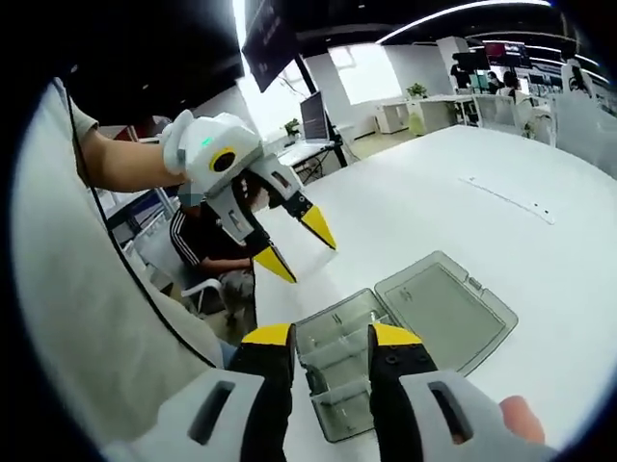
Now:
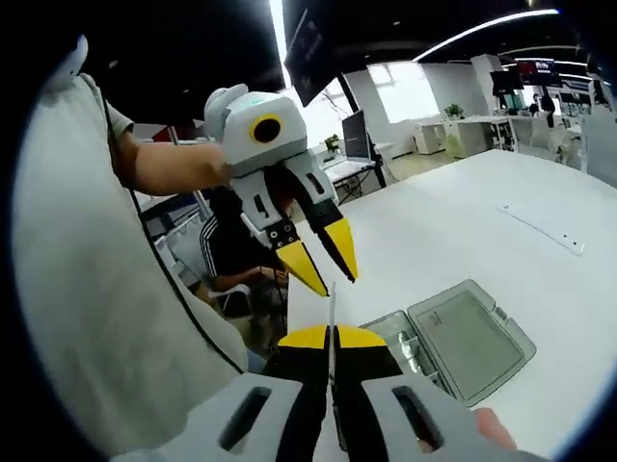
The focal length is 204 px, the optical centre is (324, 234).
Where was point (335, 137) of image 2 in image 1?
[294, 121]
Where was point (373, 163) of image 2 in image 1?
[332, 143]
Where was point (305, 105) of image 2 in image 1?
[262, 90]
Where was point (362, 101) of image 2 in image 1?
[321, 83]
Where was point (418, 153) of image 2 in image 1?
[380, 132]
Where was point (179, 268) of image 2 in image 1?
[150, 272]
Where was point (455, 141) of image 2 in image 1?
[418, 120]
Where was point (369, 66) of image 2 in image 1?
[330, 50]
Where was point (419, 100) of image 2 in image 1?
[381, 81]
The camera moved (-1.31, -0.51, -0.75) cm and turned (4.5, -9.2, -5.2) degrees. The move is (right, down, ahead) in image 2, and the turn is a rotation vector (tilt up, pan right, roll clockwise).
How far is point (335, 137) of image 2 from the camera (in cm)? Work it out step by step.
Match in image 1: (294, 121)
Lens distortion: too large to triangulate
Depth ≈ 285.9 cm
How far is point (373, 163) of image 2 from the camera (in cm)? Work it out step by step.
Match in image 1: (332, 143)
Lens distortion: too large to triangulate
Depth ≈ 83.8 cm
